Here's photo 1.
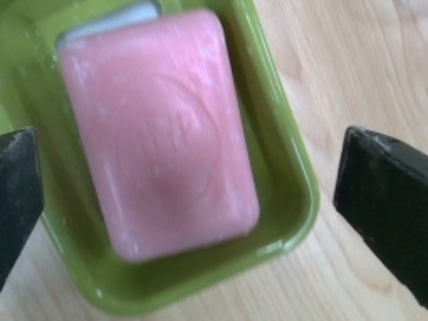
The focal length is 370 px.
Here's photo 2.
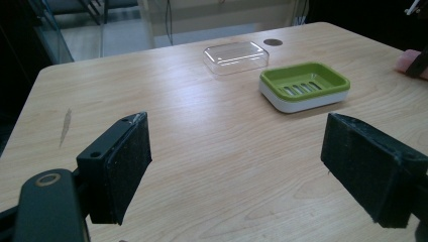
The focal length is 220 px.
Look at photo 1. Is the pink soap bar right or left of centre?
left

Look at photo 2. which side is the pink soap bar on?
right

